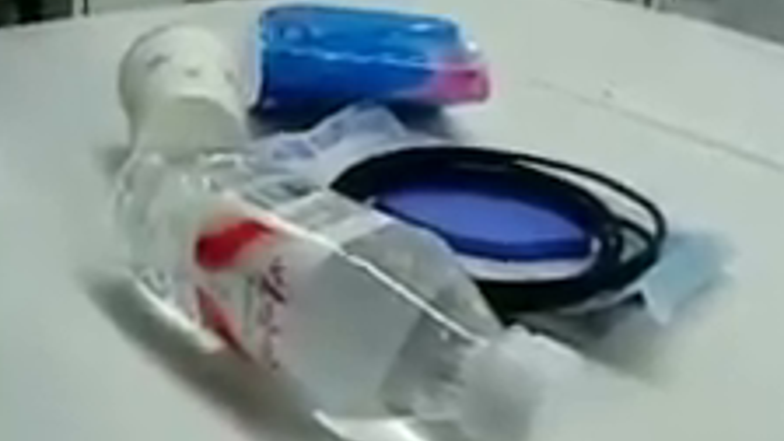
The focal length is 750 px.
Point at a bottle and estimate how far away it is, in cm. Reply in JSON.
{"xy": [320, 288], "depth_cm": 19.7}
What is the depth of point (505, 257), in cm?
29.9
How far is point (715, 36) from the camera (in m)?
0.946
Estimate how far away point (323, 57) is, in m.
0.409
